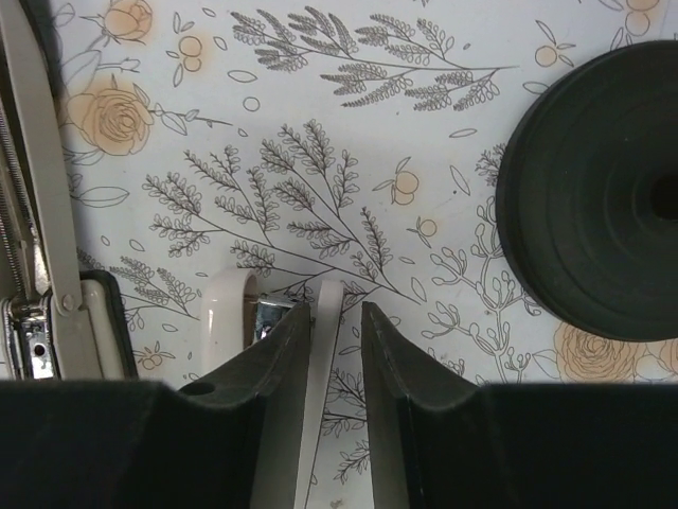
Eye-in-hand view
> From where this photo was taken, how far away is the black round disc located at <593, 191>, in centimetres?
15.3 cm from the camera.
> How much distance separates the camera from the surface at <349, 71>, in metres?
Its depth is about 0.163 m.
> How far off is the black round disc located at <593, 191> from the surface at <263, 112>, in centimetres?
Close to 12.9 cm.
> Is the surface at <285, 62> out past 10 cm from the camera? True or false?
True.
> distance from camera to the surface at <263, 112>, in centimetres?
Around 16.5 cm.
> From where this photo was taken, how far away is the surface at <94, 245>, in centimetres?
17.1 cm from the camera.
